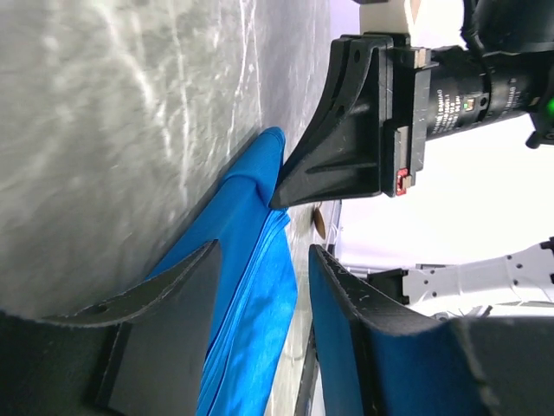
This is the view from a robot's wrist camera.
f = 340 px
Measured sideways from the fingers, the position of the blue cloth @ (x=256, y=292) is 0.8 cm to the left.
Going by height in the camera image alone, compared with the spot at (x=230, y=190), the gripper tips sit lower.
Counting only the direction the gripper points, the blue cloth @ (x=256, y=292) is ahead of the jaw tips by 2.4 cm.
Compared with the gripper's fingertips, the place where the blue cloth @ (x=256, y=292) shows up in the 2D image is lower.
